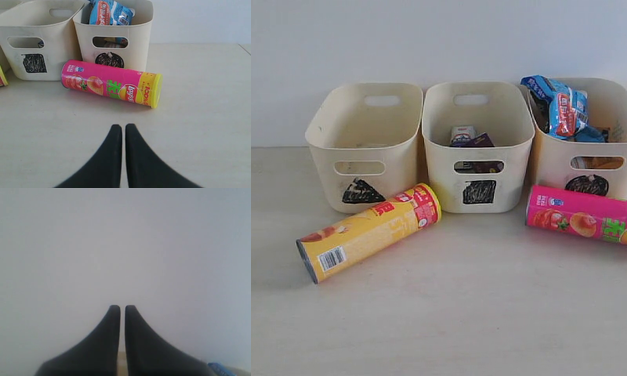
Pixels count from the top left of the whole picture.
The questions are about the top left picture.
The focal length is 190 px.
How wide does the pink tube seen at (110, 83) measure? approximately 6.1 centimeters
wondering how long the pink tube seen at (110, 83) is approximately 21.3 centimeters
